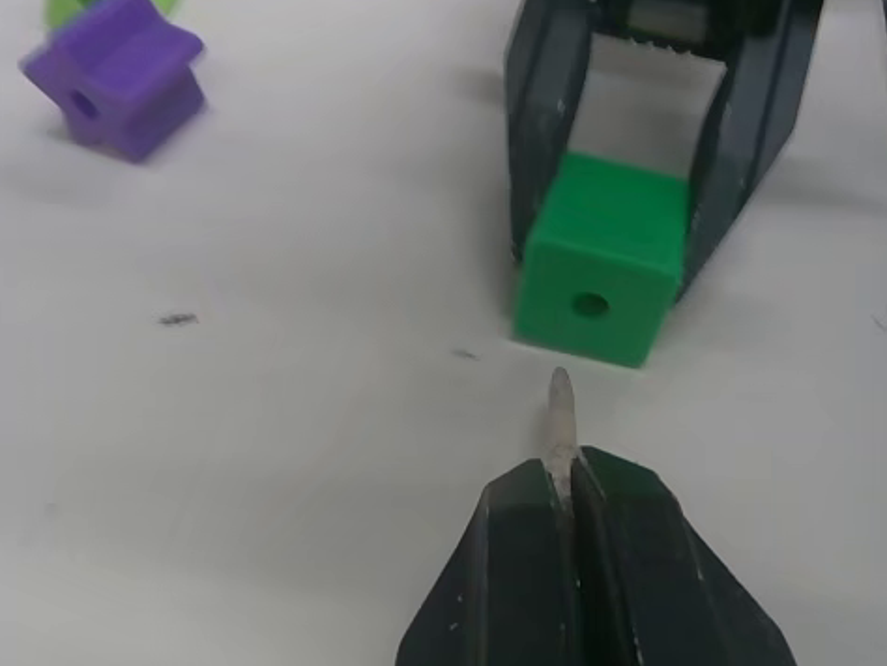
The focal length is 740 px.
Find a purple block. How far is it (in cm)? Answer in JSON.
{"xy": [115, 68], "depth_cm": 17.0}
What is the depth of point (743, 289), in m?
0.168
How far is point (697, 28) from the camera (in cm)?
16.7
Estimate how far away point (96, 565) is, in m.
0.125
